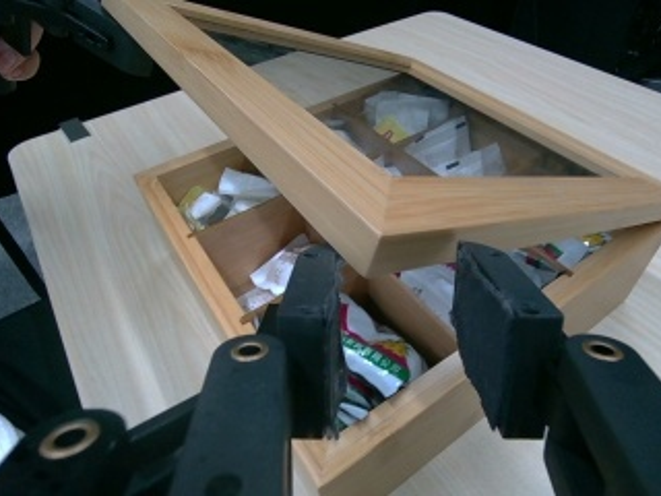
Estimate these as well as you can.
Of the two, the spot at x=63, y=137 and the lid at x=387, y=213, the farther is the spot at x=63, y=137.
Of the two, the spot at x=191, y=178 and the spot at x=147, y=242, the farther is the spot at x=147, y=242.
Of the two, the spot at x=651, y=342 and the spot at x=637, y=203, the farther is the spot at x=651, y=342.
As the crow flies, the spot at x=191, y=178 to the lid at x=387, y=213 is 243 millimetres.
